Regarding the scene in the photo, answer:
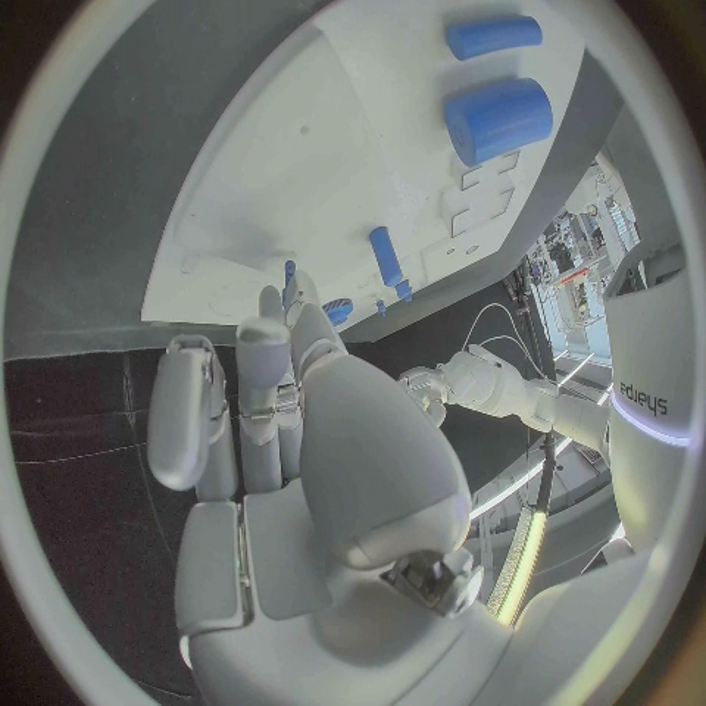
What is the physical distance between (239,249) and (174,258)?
50 mm

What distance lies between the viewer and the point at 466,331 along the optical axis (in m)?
0.705

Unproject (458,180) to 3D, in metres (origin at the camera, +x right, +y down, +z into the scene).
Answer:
(0.088, -0.108, 0.118)

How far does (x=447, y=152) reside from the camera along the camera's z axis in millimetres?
101

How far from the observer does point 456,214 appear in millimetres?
141

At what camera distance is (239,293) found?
0.180 metres

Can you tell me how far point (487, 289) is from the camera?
26.36 inches

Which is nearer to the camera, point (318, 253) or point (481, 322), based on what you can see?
point (318, 253)

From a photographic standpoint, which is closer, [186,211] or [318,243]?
[186,211]

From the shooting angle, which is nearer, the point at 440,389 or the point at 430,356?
the point at 440,389

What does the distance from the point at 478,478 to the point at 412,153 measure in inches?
49.19

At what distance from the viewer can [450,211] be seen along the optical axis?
0.142 metres

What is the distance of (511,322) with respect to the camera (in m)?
0.638

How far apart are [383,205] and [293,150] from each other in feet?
0.269

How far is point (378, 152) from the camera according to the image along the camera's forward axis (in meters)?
0.095

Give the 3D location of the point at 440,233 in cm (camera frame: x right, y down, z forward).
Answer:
(10.8, -10.9, 19.6)

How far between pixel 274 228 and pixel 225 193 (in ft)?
0.142
